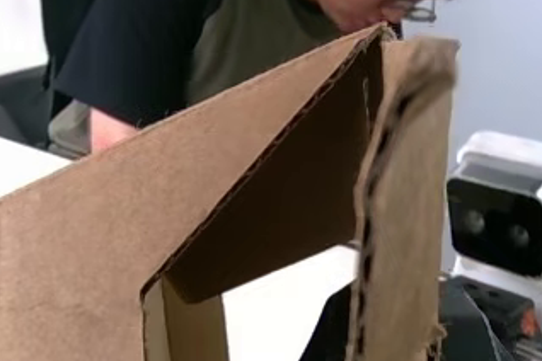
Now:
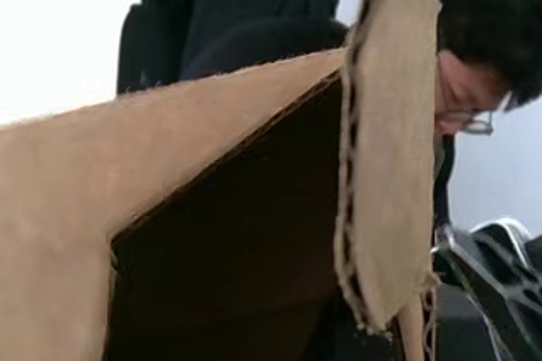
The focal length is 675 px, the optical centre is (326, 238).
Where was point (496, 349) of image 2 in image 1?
on the gripper
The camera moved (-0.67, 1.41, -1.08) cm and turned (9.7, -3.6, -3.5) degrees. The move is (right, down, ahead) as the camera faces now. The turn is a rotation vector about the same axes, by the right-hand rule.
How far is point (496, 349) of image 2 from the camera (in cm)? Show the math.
In image 1: it moves with the camera, so can't triangulate
Depth ≈ 7.4 cm
